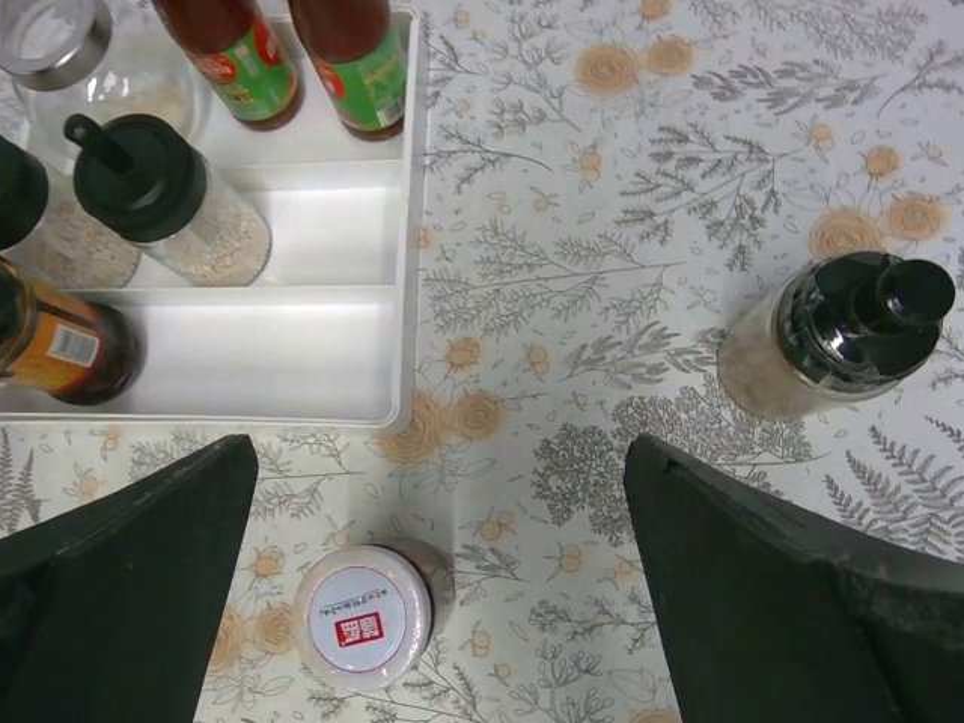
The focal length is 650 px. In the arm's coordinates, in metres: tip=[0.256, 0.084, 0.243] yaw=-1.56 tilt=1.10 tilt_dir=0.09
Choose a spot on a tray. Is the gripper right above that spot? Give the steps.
Tray: pixel (285, 353)
Going straight down, the gripper lands at: (504, 490)
Error right in the picture ≈ -0.136 m
Error up in the picture ≈ 0.086 m
Picture right, in the arm's axes = (cos(yaw), sin(yaw)) = (cos(-1.56), sin(-1.56)) = (0.011, -1.000)
Picture up, in the arm's axes = (-sin(yaw), cos(yaw)) = (1.000, 0.011)
Move = error right × picture right + error up × picture up = -0.136 × (0.011, -1.000) + 0.086 × (1.000, 0.011) = (0.085, 0.137) m
New position = tip + move = (0.256, 0.084) + (0.085, 0.137) = (0.341, 0.221) m
Distance to move = √(0.085² + 0.137²) = 0.161 m
Lined up (within 0.02 m)? 0.161 ≥ 0.02, so no
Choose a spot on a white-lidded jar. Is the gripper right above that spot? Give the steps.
White-lidded jar: pixel (374, 594)
Going straight down, the gripper lands at: (504, 490)
Error right in the picture ≈ -0.052 m
Error up in the picture ≈ -0.047 m
Picture right, in the arm's axes = (cos(yaw), sin(yaw)) = (cos(-1.56), sin(-1.56)) = (0.011, -1.000)
Picture up, in the arm's axes = (-sin(yaw), cos(yaw)) = (1.000, 0.011)
Move = error right × picture right + error up × picture up = -0.052 × (0.011, -1.000) + (-0.047) × (1.000, 0.011) = (-0.048, 0.051) m
New position = tip + move = (0.256, 0.084) + (-0.048, 0.051) = (0.208, 0.135) m
Distance to move = √((-0.048)² + 0.051²) = 0.070 m
Lined up (within 0.02 m)? 0.070 ≥ 0.02, so no
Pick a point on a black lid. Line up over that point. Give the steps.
Black lid: pixel (139, 166)
Going straight down, the gripper lands at: (504, 490)
Error right in the picture ≈ -0.170 m
Error up in the picture ≈ 0.156 m
Picture right, in the arm's axes = (cos(yaw), sin(yaw)) = (cos(-1.56), sin(-1.56)) = (0.011, -1.000)
Picture up, in the arm's axes = (-sin(yaw), cos(yaw)) = (1.000, 0.011)
Move = error right × picture right + error up × picture up = -0.170 × (0.011, -1.000) + 0.156 × (1.000, 0.011) = (0.154, 0.172) m
New position = tip + move = (0.256, 0.084) + (0.154, 0.172) = (0.410, 0.256) m
Distance to move = √(0.154² + 0.172²) = 0.231 m
Lined up before moving (within 0.02 m)? 0.231 ≥ 0.02, so no
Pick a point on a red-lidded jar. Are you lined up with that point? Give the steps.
Red-lidded jar: pixel (64, 345)
Going straight down, the gripper lands at: (504, 490)
Error right in the picture ≈ -0.234 m
Error up in the picture ≈ 0.077 m
Picture right, in the arm's axes = (cos(yaw), sin(yaw)) = (cos(-1.56), sin(-1.56)) = (0.011, -1.000)
Picture up, in the arm's axes = (-sin(yaw), cos(yaw)) = (1.000, 0.011)
Move = error right × picture right + error up × picture up = -0.234 × (0.011, -1.000) + 0.077 × (1.000, 0.011) = (0.074, 0.235) m
New position = tip + move = (0.256, 0.084) + (0.074, 0.235) = (0.330, 0.319) m
Distance to move = √(0.074² + 0.235²) = 0.246 m
Lined up (within 0.02 m)? 0.246 ≥ 0.02, so no
